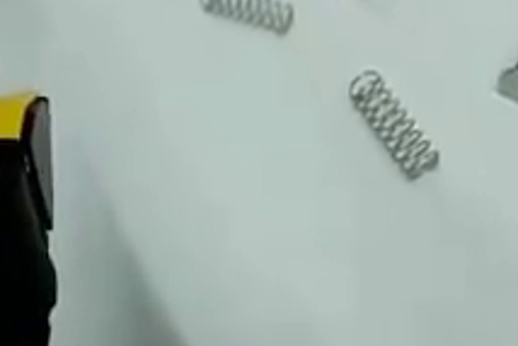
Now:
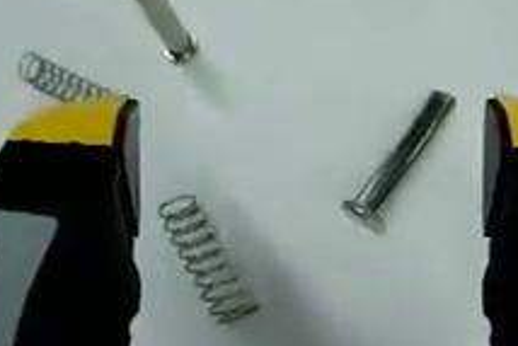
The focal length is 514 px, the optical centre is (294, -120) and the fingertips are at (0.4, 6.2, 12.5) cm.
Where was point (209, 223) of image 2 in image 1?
[392, 95]
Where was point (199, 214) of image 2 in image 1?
[385, 86]
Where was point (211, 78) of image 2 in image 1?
[373, 6]
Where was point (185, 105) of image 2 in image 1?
[353, 22]
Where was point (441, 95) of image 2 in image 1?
out of view
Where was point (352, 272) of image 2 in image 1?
[508, 129]
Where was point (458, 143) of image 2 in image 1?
out of view
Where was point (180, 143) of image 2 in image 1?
[354, 46]
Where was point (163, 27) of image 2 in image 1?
out of view
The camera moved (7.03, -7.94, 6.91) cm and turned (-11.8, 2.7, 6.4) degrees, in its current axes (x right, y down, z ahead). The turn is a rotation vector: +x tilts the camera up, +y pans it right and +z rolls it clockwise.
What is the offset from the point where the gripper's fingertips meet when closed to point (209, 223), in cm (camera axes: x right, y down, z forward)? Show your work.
Match in image 1: (392, 95)
Lens distortion: too large to triangulate
Depth by eye ≈ 15.7 cm
Right of the camera ≈ -3.2 cm
Down from the camera ≈ 12.7 cm
From the fingertips = (right, down, depth) - fingertips = (-3.2, 12.7, 15.7) - (0.4, 6.2, 12.5) = (-3.6, 6.5, 3.2) cm
Between the fingers? no
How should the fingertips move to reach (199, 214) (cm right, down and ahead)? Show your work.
Match in image 1: (385, 86)
Lens distortion: too large to triangulate
Depth by eye ≈ 16.1 cm
Right of the camera ≈ -3.6 cm
Down from the camera ≈ 12.6 cm
From the fingertips = (right, down, depth) - fingertips = (-3.6, 12.6, 16.1) - (0.4, 6.2, 12.5) = (-4.0, 6.4, 3.6) cm
Between the fingers? no
